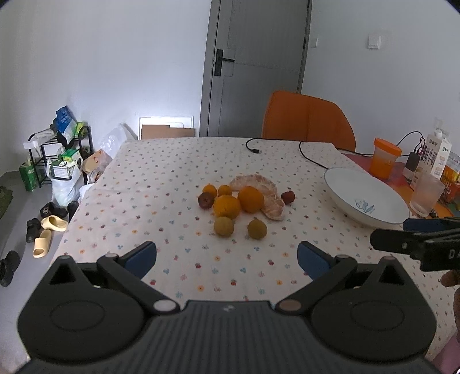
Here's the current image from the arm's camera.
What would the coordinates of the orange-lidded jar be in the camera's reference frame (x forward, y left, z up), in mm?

[516, -487, 122]

